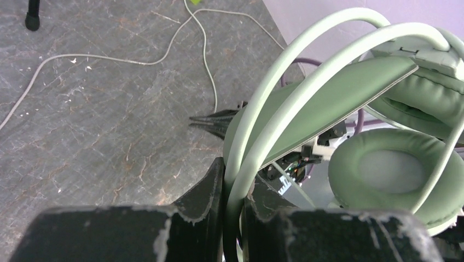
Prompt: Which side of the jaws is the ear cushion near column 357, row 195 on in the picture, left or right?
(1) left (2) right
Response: 2

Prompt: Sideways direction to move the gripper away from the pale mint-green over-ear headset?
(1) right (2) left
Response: 2

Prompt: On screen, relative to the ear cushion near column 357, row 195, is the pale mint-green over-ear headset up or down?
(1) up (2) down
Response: 1

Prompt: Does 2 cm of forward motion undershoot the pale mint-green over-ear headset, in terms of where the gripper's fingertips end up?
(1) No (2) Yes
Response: 2

